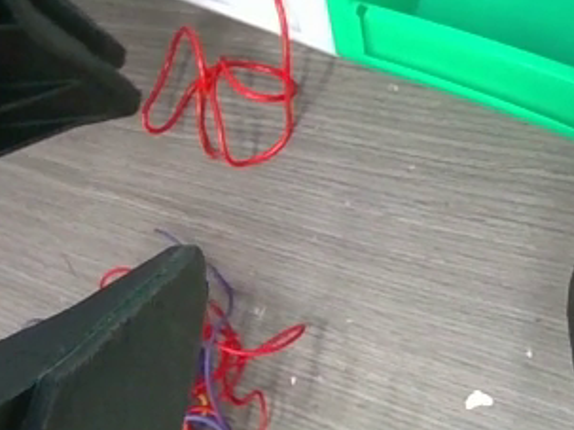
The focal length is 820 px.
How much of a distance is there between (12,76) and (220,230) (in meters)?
0.116

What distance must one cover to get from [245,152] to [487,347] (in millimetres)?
144

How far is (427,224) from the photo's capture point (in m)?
0.329

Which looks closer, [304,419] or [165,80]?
[304,419]

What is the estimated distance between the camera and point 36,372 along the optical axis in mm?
94

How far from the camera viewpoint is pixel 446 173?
32.7 centimetres

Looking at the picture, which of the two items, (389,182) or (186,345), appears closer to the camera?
(186,345)

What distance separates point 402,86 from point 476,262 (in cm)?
8.1

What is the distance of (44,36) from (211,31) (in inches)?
4.53

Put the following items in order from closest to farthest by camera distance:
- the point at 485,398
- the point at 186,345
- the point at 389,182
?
the point at 186,345, the point at 485,398, the point at 389,182

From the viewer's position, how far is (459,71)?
288 mm

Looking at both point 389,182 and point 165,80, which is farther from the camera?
point 165,80

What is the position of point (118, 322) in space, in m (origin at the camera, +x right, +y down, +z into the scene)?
(-0.021, 0.014, 0.111)

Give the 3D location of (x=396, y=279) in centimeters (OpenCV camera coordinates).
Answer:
(4.6, 2.6, 33.5)

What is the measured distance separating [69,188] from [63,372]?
1.180 feet

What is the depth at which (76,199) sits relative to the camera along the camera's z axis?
1.436ft

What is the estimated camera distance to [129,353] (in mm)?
115

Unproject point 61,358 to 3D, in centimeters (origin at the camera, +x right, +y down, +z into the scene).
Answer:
(-2.5, 1.6, 9.7)

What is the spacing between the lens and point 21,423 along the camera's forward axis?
85 mm

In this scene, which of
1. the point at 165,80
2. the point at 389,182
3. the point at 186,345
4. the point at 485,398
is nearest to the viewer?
the point at 186,345

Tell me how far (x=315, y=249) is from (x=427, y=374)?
0.239 feet

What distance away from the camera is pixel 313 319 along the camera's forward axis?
1.162 feet

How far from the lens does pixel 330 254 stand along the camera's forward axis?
35.3 cm
